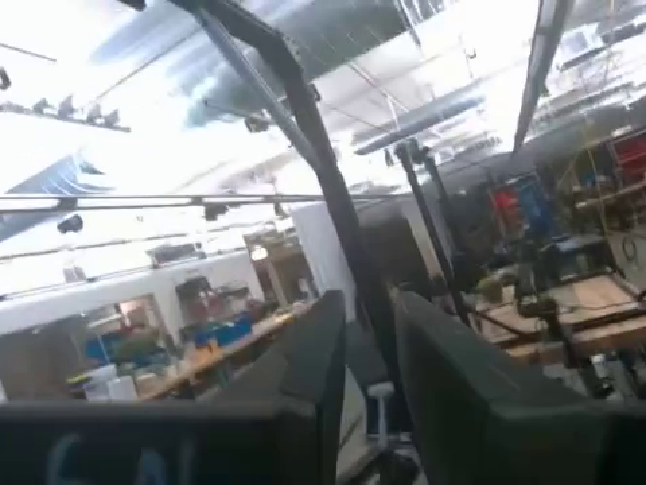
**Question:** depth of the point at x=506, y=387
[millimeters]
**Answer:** The point at x=506, y=387 sits about 63 mm away.

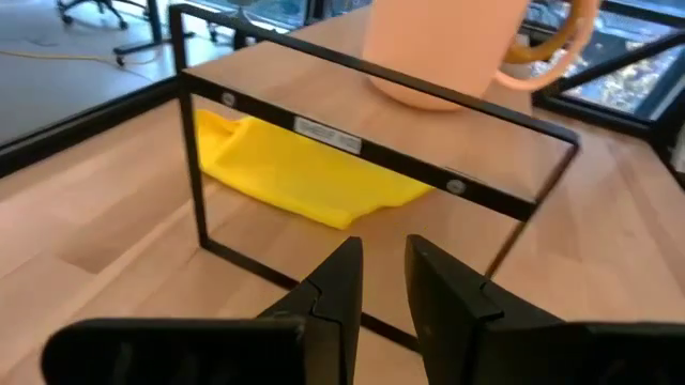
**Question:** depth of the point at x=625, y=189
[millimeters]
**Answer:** The point at x=625, y=189 sits about 474 mm away.

